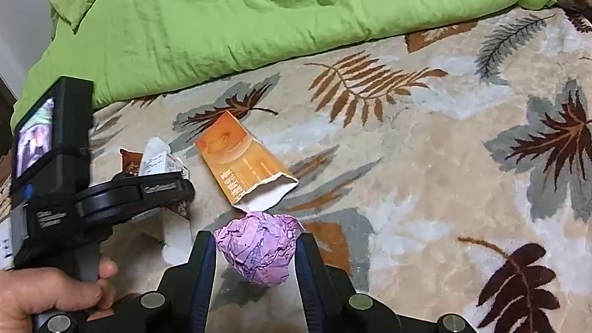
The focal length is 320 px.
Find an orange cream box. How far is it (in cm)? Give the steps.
Position in the image: (253, 180)
Edges: (220, 186), (263, 146)
Size in the image = √((263 - 220)² + (186 - 146)²) = 59 px
Real size ≈ 4.8 cm
Depth = focal length · real size / size in the image = 320 · 4.8 / 59 = 26.0 cm
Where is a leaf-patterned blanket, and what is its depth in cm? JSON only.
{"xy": [482, 171], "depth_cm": 19.0}
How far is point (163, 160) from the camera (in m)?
0.276
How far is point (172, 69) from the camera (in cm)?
47.0
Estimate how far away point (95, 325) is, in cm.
6.8
